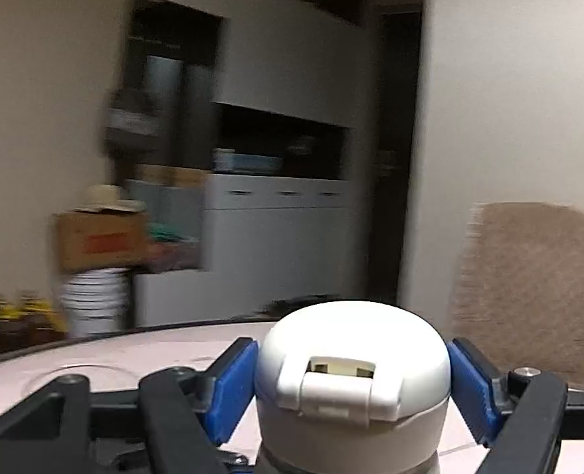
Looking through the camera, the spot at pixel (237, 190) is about 2.60 meters away.
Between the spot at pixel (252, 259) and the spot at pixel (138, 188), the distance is 0.73 meters.
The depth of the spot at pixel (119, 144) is 2.33 meters.
